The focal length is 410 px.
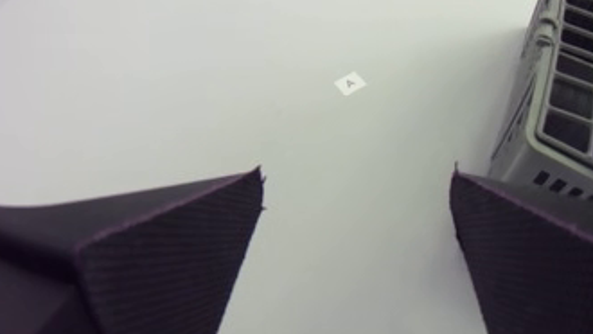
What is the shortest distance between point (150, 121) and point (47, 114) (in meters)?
0.107

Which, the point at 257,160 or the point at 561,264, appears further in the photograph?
the point at 257,160

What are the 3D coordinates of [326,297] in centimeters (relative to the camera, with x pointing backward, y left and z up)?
(-21.4, -1.4, -7.1)

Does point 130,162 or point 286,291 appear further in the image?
point 130,162

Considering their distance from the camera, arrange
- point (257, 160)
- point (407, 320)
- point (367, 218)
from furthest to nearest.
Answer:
point (257, 160), point (367, 218), point (407, 320)

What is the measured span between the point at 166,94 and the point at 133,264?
253mm

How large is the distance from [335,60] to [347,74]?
17mm

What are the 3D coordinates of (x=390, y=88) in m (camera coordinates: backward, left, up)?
(-0.274, -0.065, 0.054)

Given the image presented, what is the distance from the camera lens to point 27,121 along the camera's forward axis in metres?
0.298

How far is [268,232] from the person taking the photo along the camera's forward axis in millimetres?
236

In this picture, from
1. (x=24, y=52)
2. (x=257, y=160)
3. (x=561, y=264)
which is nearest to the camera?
(x=561, y=264)

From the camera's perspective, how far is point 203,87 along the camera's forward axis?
29.3 centimetres

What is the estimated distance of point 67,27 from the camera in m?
0.352

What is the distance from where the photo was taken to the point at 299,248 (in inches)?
9.02

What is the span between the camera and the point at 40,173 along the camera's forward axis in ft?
0.893

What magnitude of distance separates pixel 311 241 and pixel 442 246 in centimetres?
7.4

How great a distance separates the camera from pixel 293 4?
32.6cm

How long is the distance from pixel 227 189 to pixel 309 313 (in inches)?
5.63

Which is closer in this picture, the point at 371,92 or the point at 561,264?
the point at 561,264

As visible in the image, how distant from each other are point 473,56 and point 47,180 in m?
0.338

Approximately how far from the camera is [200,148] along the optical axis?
0.269 meters

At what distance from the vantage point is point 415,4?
0.311 metres

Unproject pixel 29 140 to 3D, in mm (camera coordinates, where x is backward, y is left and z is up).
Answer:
(-288, 224, 8)
